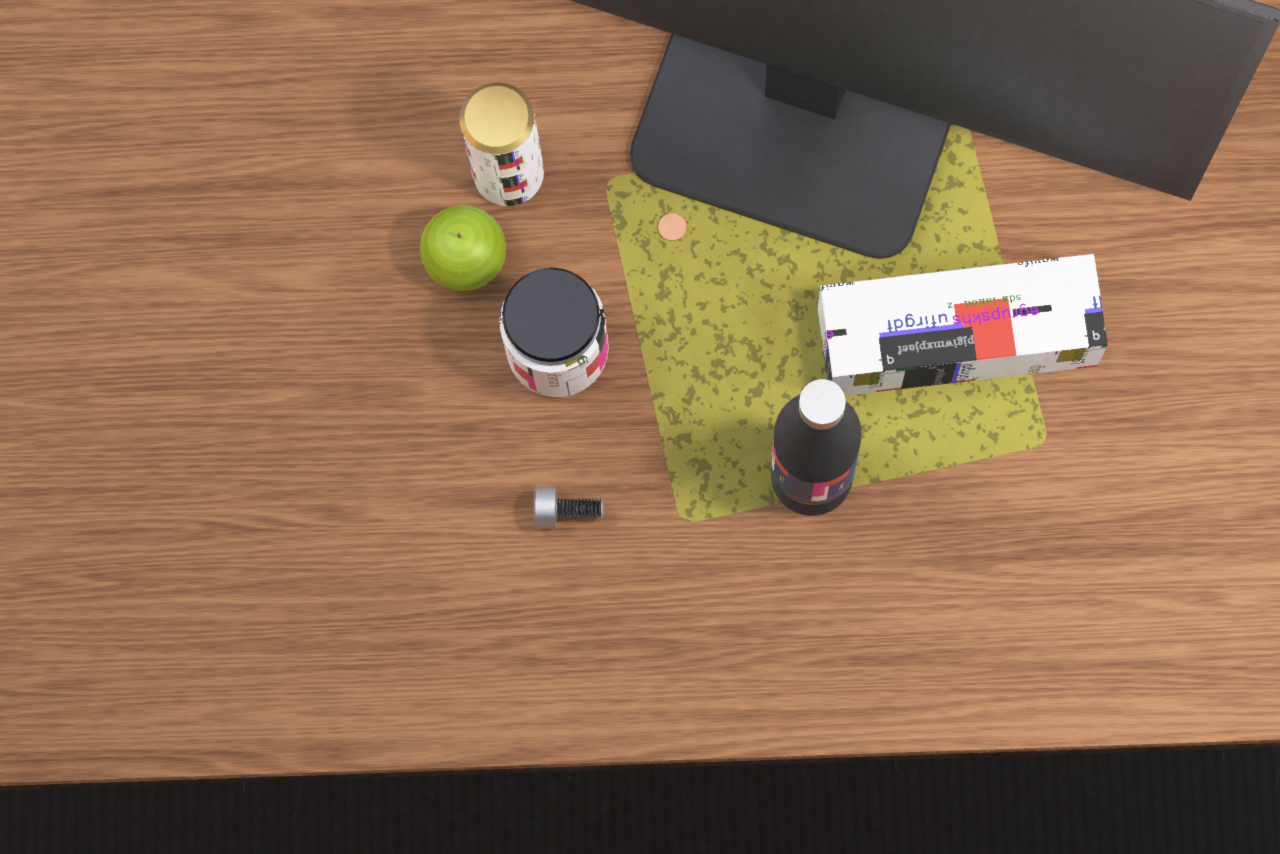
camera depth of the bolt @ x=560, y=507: 7.4 ft
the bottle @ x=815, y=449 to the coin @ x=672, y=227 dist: 0.9 ft
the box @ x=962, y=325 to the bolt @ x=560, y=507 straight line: 1.0 ft
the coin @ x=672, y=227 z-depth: 7.6 ft
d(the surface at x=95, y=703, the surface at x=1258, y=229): 3.0 ft
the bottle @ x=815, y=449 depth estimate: 6.9 ft
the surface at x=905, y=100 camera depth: 7.2 ft
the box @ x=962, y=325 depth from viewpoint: 7.3 ft
